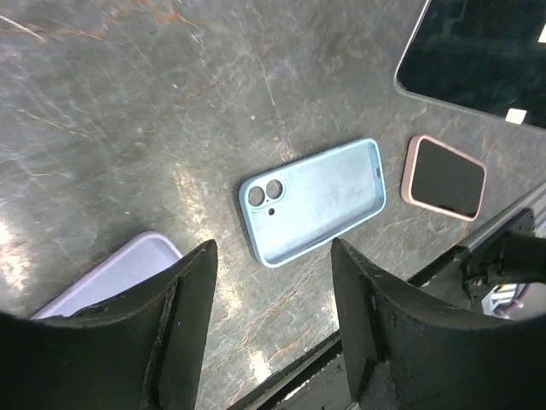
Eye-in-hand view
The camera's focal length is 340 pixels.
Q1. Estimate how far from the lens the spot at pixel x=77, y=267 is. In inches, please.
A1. 8.2 in.

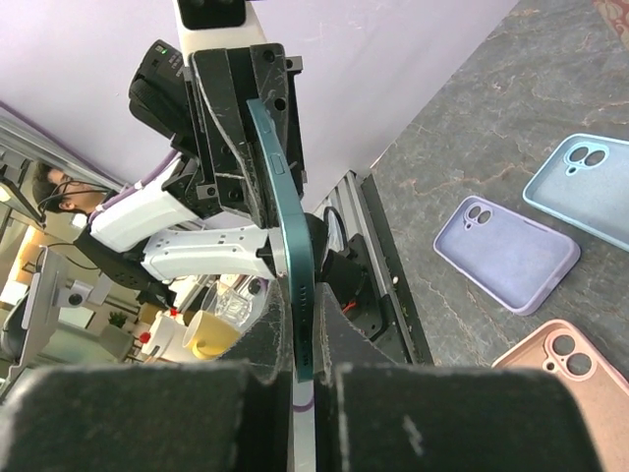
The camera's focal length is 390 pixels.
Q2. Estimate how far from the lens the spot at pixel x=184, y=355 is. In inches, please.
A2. 31.6 in.

